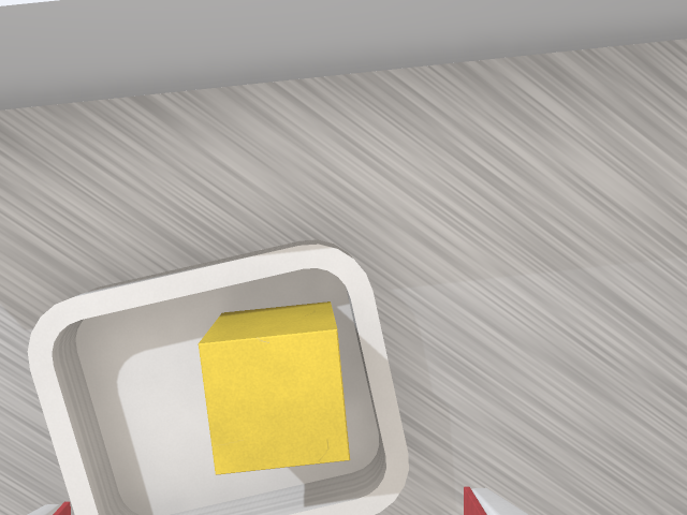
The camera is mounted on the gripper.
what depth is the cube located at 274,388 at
About 14.0 centimeters.
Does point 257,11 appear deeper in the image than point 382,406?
No.
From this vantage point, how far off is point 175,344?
About 17.7 centimeters.
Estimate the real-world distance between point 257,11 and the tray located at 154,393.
About 13.8 centimeters.
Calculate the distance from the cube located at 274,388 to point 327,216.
About 6.8 centimeters.
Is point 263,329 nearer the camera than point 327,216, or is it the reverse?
Point 263,329.
